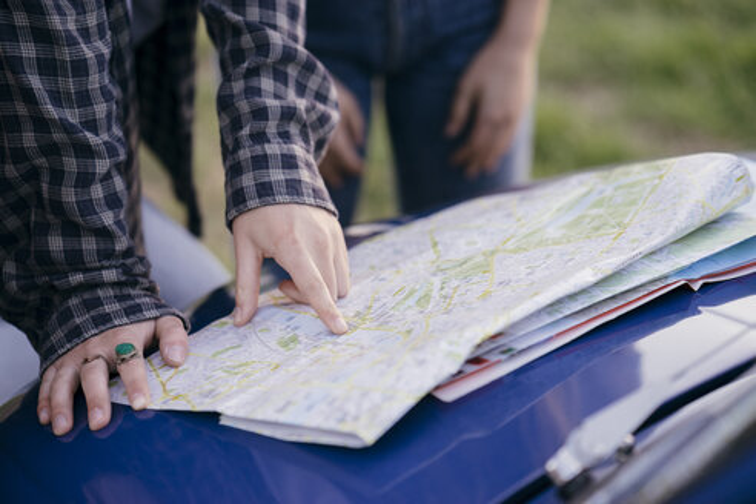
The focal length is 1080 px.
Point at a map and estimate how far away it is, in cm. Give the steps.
Location: (438, 301)
Edges: (116, 398), (738, 163)
Apparent size = sqrt((738 - 116)^2 + (398 - 163)^2) = 665 px
True size: about 52.0 cm
Depth = focal length * true size / apparent size = 1080 * 52.0 / 665 = 84.5 cm
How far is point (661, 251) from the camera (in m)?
0.848
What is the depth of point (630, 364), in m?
0.762
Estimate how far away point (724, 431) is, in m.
0.627
